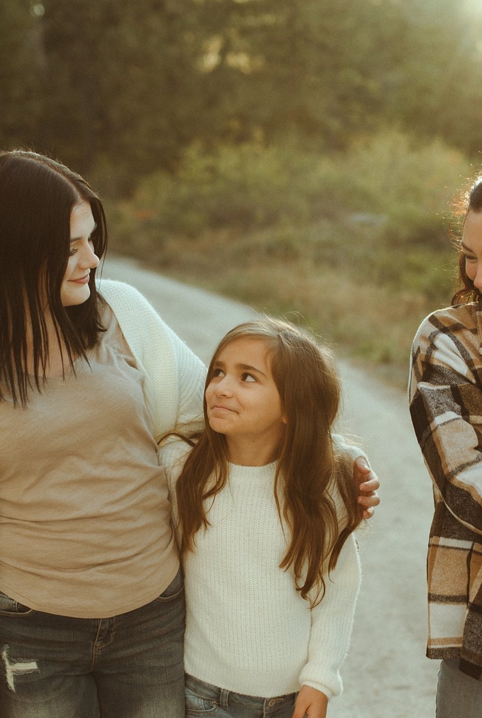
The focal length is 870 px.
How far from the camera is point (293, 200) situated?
24206mm

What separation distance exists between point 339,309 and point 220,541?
1118cm

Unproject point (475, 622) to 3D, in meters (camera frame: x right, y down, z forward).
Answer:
(0.54, 0.61, 1.95)

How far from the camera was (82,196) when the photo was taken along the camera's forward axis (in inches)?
84.7

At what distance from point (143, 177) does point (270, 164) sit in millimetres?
9121

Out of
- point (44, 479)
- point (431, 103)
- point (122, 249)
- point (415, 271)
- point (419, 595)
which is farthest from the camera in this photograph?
point (431, 103)

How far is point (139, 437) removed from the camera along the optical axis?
217cm

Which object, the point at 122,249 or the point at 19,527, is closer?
the point at 19,527

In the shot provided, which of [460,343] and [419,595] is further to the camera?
[419,595]

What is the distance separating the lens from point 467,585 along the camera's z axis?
2.00 m

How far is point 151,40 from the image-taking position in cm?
3368

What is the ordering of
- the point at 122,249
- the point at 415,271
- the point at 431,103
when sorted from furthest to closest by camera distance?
the point at 431,103 > the point at 122,249 > the point at 415,271

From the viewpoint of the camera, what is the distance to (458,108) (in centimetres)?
3201

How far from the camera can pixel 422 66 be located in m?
33.1

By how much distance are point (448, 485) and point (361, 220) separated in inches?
765

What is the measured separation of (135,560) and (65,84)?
129 feet

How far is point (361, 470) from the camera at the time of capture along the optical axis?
2245 millimetres

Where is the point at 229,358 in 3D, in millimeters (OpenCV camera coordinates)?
(-27, 1, 2153)

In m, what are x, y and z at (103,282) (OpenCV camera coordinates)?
(-0.37, -0.21, 2.43)

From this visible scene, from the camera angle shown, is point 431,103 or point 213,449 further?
point 431,103

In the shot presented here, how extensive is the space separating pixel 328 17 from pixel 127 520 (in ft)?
111

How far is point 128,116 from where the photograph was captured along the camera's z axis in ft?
118

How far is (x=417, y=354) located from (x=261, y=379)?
0.38 meters
